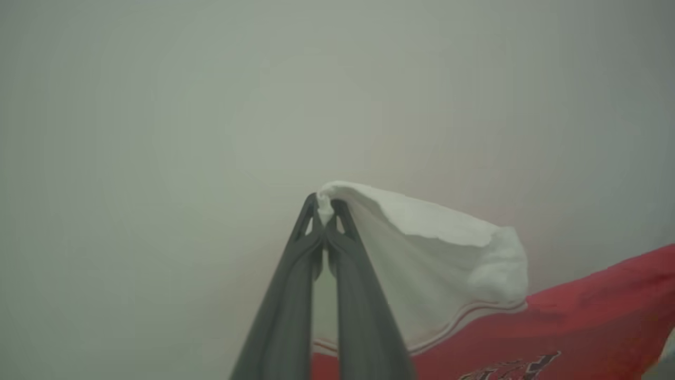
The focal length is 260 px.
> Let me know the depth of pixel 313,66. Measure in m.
~0.269 meters
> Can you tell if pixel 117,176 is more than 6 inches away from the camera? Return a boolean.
true
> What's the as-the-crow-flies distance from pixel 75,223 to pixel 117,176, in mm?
~63 millimeters
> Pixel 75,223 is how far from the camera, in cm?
~23.8 centimeters
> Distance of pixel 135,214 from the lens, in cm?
~25.3 centimeters
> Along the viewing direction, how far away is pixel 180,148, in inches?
~10.0 inches
